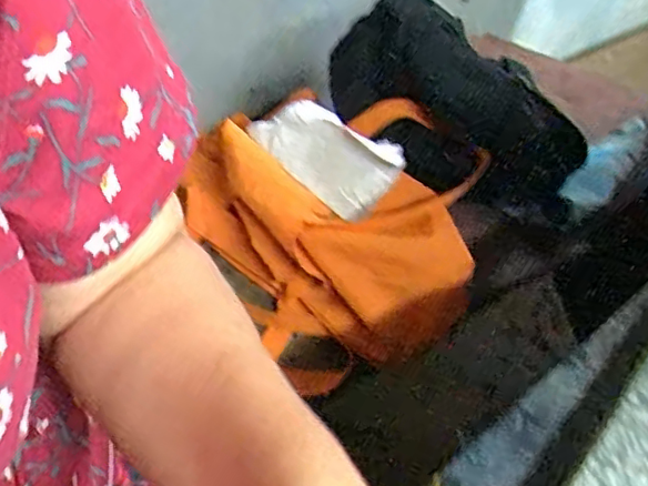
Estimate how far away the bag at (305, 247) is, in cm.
61.6
